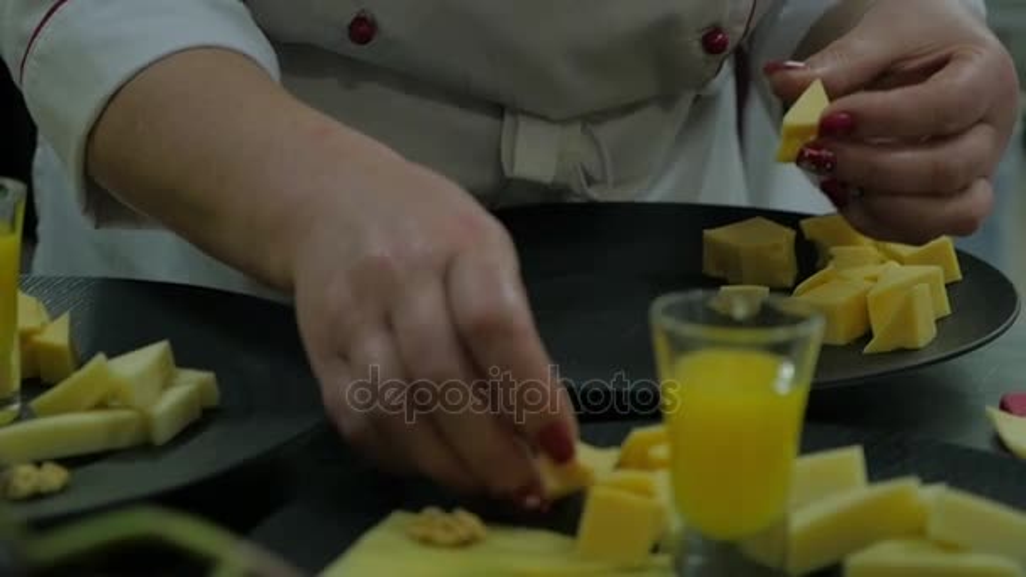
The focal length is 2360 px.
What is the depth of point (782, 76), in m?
1.243
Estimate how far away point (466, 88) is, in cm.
132.2
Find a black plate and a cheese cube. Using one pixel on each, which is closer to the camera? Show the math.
Black plate: at (665, 255), depth ≈ 136.2 cm
Cheese cube: at (80, 390), depth ≈ 107.1 cm
Depths: 107.1 < 136.2
Closer to the camera: cheese cube
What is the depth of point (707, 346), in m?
0.892
